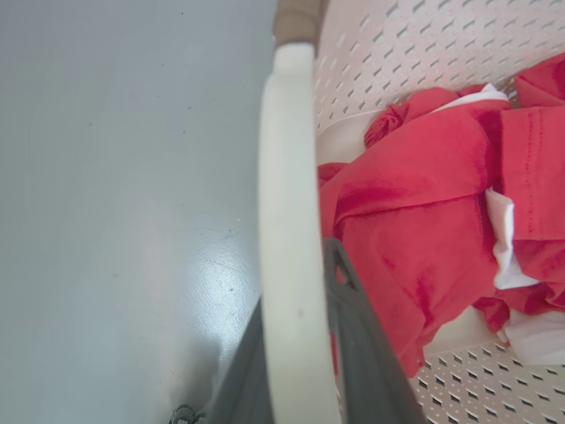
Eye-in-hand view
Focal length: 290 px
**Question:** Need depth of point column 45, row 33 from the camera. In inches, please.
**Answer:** 13.3

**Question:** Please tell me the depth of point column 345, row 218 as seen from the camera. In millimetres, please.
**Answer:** 139

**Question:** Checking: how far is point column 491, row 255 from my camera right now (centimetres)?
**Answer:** 14.1

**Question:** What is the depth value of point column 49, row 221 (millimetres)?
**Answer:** 344

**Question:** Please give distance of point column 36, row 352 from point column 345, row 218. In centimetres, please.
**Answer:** 41.5

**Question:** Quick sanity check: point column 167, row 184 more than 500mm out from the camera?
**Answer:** no

